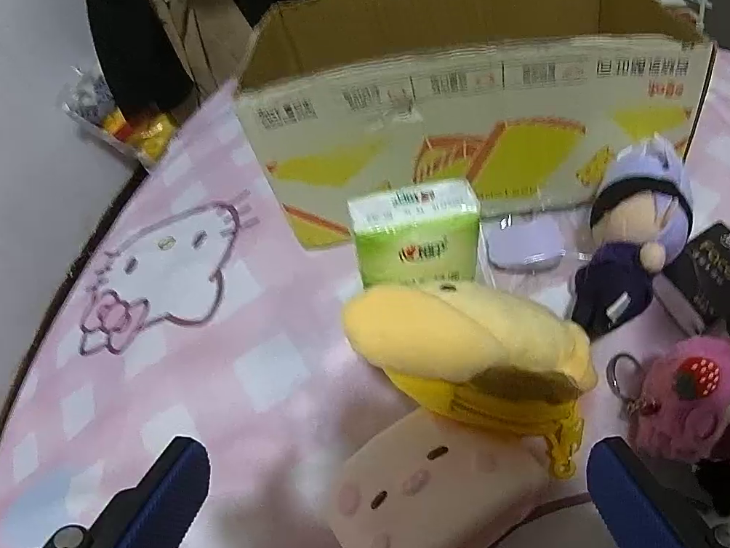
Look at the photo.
If the photo were mistakenly rotated 180 degrees and then flipped left-to-right, which side of centre would the yellow plush near column 483, row 357 be on, left or right?
[1] right
[2] left
Answer: 1
Which way should the wrist camera pan, right or left, to push the yellow plush near column 483, row 357 out of the image soonest?
[1] left
[2] right
Answer: 1
